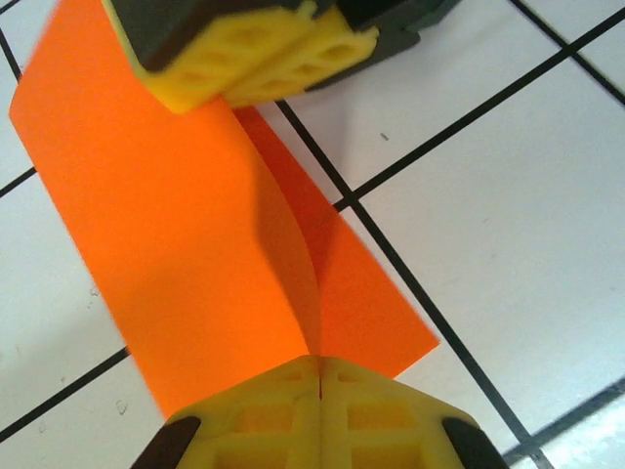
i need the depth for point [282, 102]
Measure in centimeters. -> The depth is 16.3 cm.
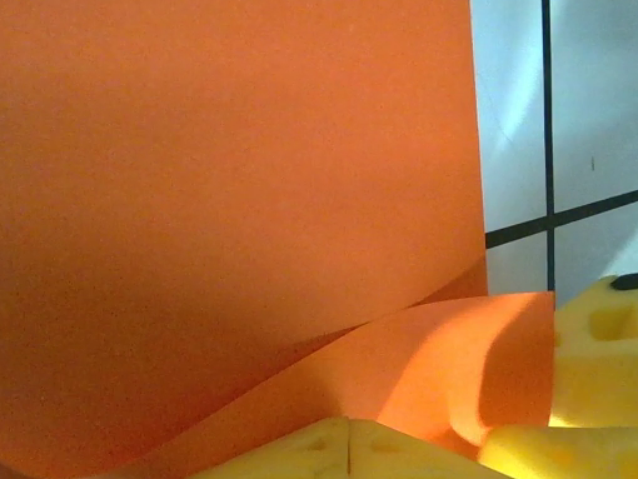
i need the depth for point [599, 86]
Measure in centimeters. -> The depth is 14.3 cm.
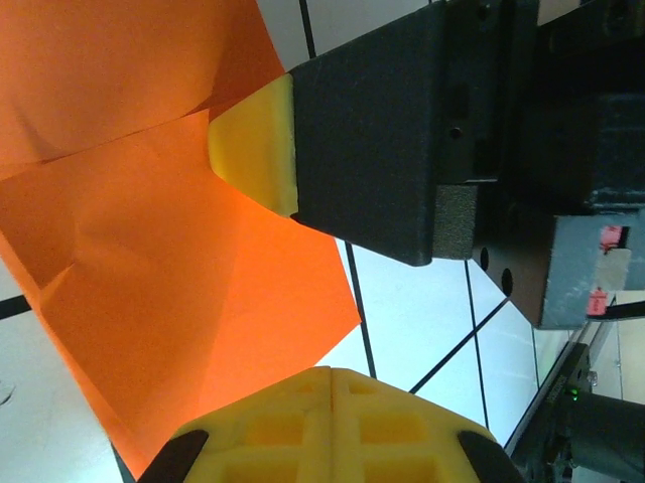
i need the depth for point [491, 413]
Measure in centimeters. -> The depth is 26.7 cm.
